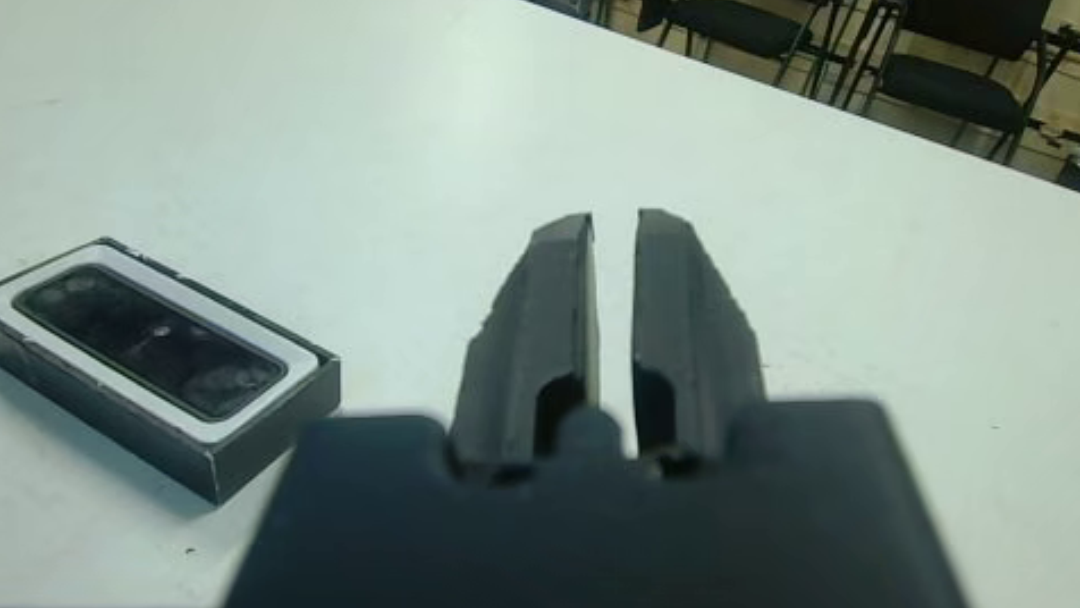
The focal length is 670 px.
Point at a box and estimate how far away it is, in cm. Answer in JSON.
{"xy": [112, 296], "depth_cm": 22.3}
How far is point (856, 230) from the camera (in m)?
0.438
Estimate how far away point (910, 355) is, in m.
0.335
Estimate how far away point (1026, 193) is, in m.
0.566
